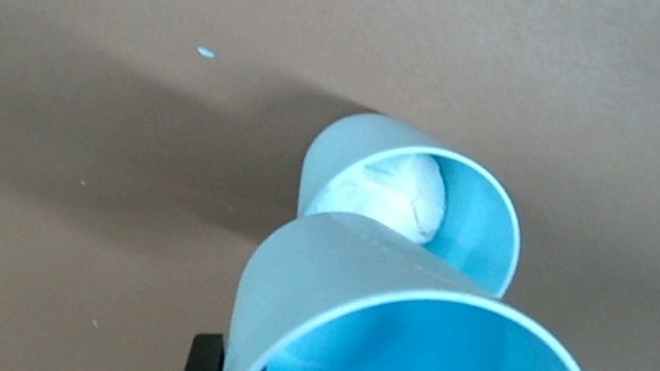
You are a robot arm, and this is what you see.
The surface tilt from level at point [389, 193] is 19°.
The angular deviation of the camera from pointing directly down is 22°.
